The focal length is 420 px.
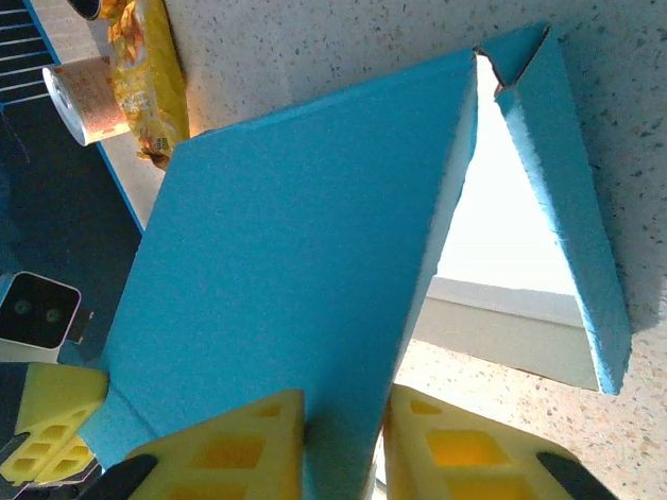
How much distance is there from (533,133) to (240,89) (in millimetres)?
231

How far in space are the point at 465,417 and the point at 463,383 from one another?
0.638 feet

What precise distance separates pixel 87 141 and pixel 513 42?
42.7cm

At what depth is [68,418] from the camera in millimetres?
192

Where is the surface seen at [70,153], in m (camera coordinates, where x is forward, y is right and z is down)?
(0.650, -0.411, -0.151)

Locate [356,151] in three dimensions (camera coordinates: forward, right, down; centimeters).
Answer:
(11.5, 0.6, -2.7)

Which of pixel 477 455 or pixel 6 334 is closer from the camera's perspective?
pixel 477 455

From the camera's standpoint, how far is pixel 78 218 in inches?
26.22

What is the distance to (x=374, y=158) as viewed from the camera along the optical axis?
0.358 ft

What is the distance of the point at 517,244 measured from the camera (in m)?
0.181

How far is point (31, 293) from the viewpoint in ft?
0.848

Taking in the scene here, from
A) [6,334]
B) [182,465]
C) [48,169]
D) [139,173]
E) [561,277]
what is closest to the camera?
[182,465]

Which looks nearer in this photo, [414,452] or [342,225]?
[414,452]

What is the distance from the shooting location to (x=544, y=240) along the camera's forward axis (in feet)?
0.562

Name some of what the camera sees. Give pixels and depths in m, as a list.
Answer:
- yellow packet (144, 71): 0.339 m
- box (283, 262): 0.124 m

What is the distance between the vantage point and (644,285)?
5.92 inches

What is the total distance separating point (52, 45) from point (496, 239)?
64.7 cm

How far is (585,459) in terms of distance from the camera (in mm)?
209
